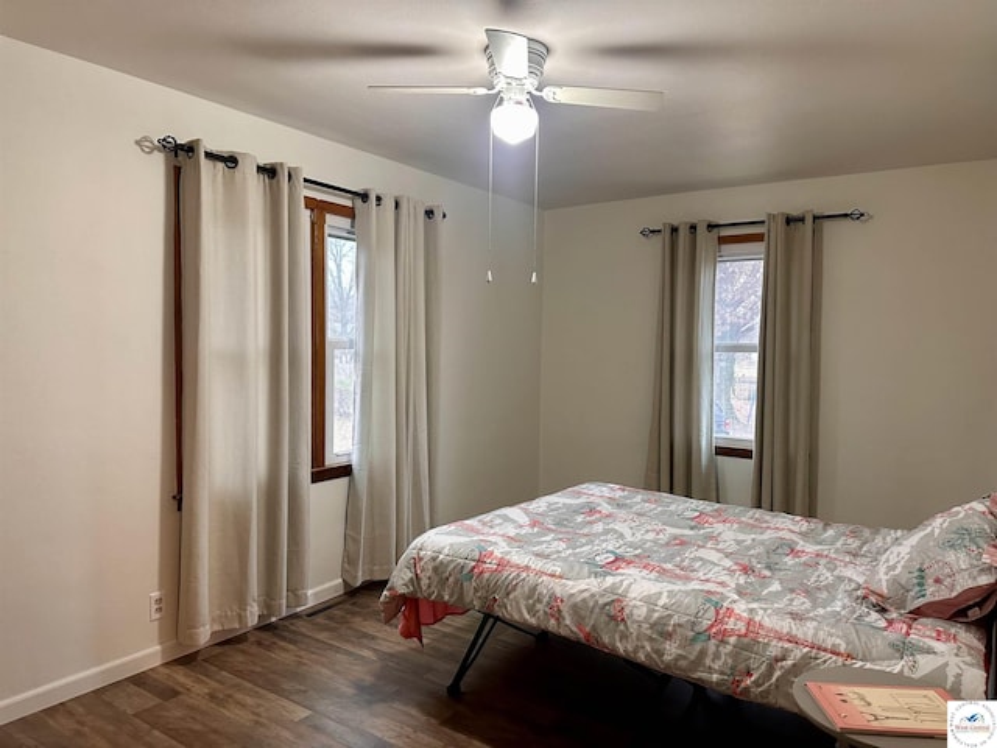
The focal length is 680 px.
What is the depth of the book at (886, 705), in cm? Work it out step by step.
Edges: (807, 691), (951, 699)
Actual size ≈ 29.3 cm
Size in the image = sqrt((951 - 807)^2 + (699 - 691)^2) = 144 px
Distance from the camera = focal length * actual size / size in the image = 680 * 29.3 / 144 = 138.4 cm
